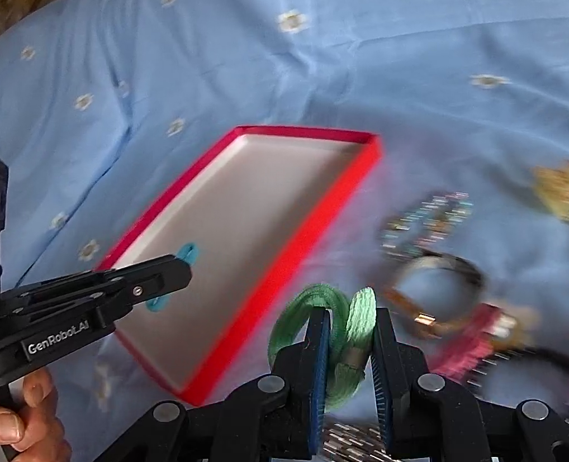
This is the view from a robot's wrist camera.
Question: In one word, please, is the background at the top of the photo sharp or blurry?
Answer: Blurry

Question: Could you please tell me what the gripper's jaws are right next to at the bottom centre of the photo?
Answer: A looped fabric hair tie

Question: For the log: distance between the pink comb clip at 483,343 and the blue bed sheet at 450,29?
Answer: 0.425 metres.

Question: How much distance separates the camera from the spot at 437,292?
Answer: 0.198 metres.

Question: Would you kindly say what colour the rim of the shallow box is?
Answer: The rim of the box is red.

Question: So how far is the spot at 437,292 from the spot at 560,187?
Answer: 0.113 metres.

